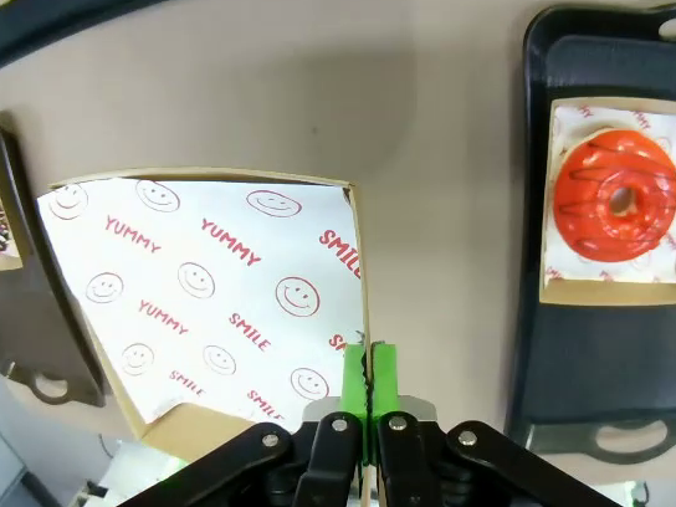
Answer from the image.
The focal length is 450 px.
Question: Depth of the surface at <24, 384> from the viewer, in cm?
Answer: ~58.6 centimetres

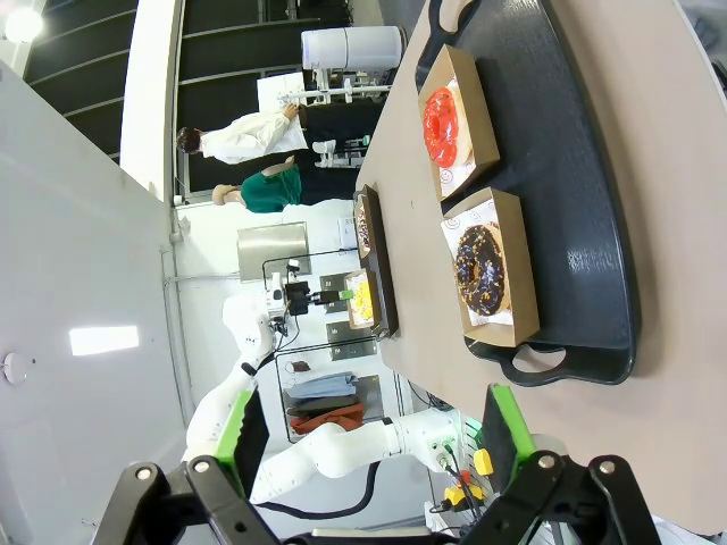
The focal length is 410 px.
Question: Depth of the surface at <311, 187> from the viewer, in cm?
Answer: ~304.9 centimetres

